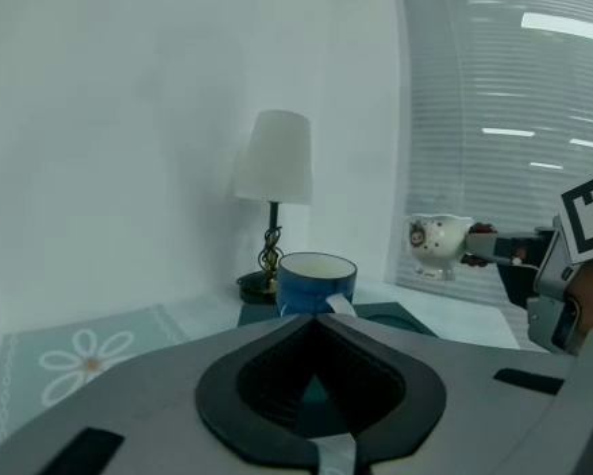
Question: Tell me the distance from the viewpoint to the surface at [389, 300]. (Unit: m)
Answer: 0.452 meters

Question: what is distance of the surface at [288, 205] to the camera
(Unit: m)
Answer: 0.590 meters

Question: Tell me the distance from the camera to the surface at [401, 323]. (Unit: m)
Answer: 0.246 meters

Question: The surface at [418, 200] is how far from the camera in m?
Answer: 0.511 meters

